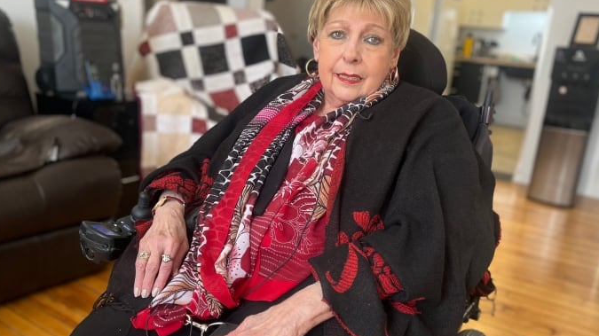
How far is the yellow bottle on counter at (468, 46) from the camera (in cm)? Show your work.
Opposite edges: (470, 34), (466, 57)
Real span: about 32.1 cm
Span in pixels = sqrt((470 - 466)^2 + (57 - 34)^2) = 23 px
Focal length: about 530 px
Distance from the camera = focal length * real span / span in pixels = 530 * 32.1 / 23 = 739.7 cm
